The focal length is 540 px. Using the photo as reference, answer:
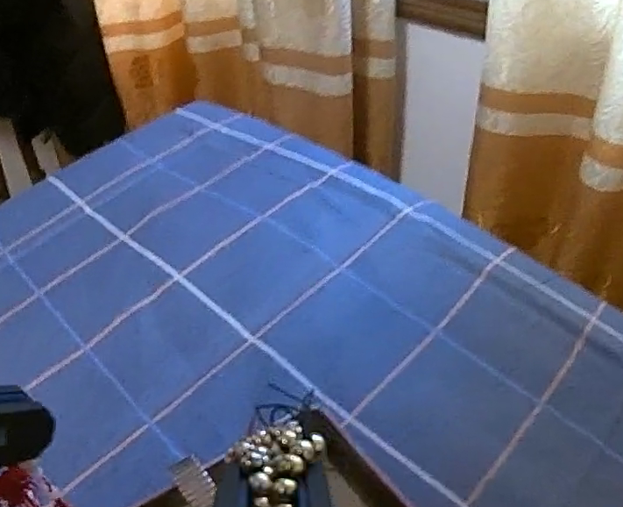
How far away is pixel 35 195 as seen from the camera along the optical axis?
0.53 meters

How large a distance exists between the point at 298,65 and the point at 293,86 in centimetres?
4.0

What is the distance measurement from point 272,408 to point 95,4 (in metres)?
1.05

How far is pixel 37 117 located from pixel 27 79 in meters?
0.13

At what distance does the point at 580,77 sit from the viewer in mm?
643

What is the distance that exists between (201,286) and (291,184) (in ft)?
0.48

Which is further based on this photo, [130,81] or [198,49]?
[130,81]

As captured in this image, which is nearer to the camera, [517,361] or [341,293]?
[517,361]

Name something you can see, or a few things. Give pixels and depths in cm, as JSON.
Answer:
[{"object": "small red tasselled ornament", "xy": [27, 503], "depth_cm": 13.9}]

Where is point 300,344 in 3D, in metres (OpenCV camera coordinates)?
(-0.008, 0.062, 0.365)

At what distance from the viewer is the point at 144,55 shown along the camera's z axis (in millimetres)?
1074

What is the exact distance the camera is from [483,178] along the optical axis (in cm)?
76.1

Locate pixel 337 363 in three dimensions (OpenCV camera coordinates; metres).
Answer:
(0.018, 0.073, 0.353)

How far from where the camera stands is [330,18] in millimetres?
732

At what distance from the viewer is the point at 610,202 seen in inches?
23.74

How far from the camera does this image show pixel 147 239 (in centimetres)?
46.0

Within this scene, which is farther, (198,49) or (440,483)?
(198,49)

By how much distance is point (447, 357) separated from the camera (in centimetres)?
35.3
